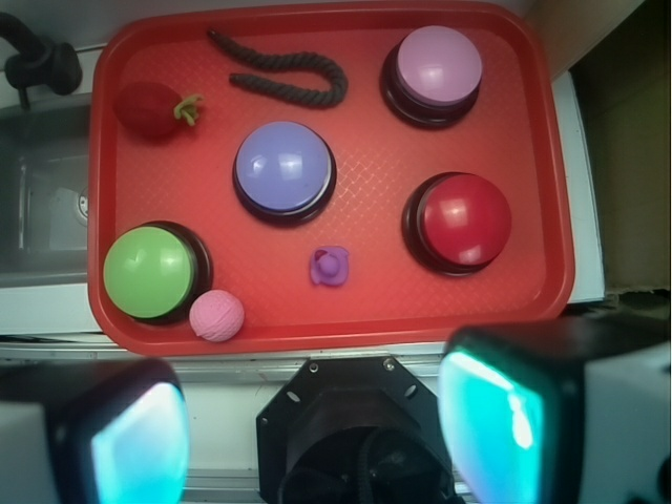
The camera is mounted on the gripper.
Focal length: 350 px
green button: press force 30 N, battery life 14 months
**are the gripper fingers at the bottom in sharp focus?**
no, they're blurry

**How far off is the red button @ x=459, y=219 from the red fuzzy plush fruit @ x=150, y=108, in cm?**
In the real scene, the red fuzzy plush fruit @ x=150, y=108 and the red button @ x=459, y=219 are separated by 25.3 cm, point to point.

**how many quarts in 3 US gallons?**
12 quarts

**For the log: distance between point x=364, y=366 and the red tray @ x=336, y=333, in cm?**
The distance separating point x=364, y=366 and the red tray @ x=336, y=333 is roughly 3.4 cm.

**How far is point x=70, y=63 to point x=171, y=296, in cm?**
As the crow flies, point x=70, y=63 to point x=171, y=296 is 24.2 cm.

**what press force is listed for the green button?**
The green button's press force is listed as 30 N.

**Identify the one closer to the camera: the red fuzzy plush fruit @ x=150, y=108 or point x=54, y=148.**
Looking at the red fuzzy plush fruit @ x=150, y=108 and point x=54, y=148, what sits nearer the lens is the red fuzzy plush fruit @ x=150, y=108.

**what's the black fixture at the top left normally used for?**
running water into the sink

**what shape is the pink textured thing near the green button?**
round, like a ball

